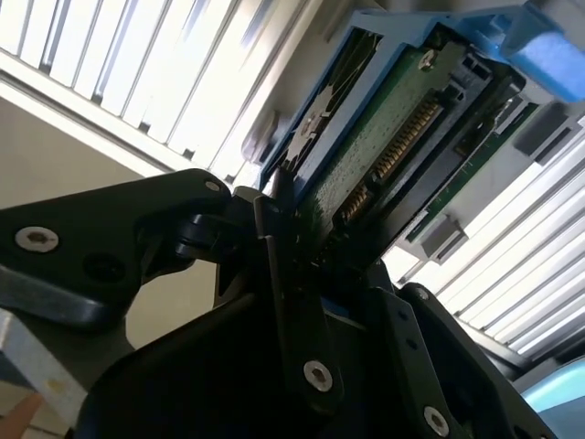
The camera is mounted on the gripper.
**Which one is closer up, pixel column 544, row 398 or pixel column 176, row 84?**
pixel column 176, row 84

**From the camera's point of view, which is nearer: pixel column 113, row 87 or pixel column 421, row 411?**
pixel column 421, row 411

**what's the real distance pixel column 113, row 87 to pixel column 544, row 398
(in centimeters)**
51.6

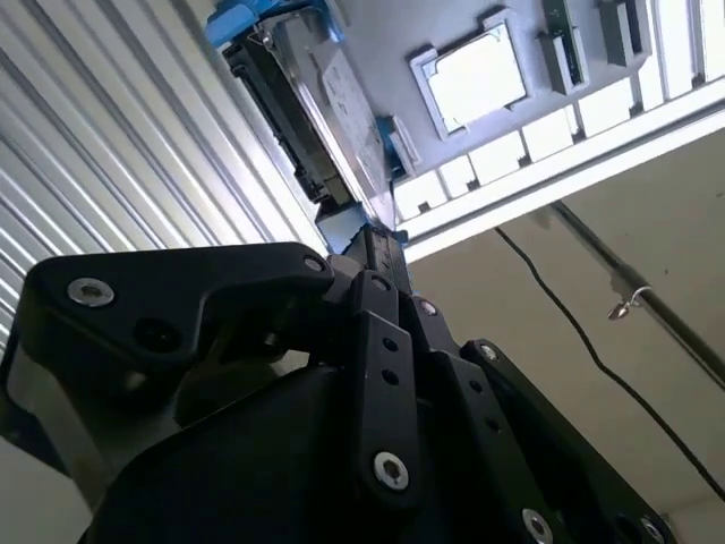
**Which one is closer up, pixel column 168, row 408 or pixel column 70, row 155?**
pixel column 168, row 408

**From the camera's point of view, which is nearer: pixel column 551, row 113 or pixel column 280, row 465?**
pixel column 280, row 465

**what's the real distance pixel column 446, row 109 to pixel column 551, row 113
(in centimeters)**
7.5

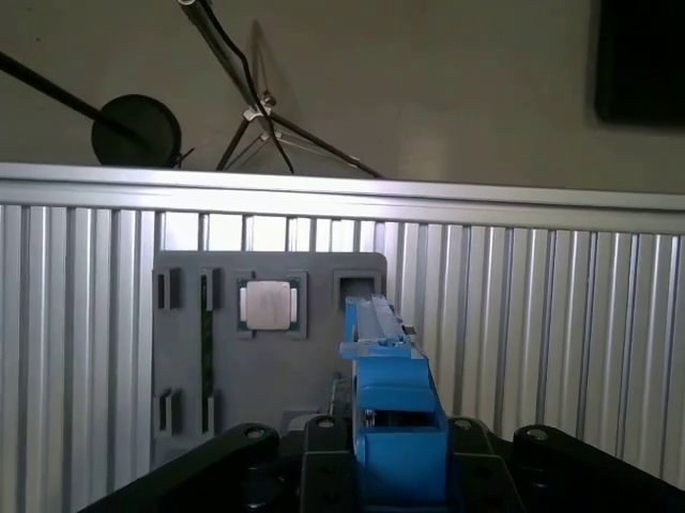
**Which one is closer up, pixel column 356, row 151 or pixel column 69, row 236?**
pixel column 69, row 236

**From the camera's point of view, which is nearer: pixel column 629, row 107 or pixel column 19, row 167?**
pixel column 19, row 167

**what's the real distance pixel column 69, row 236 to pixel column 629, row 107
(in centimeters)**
141.5

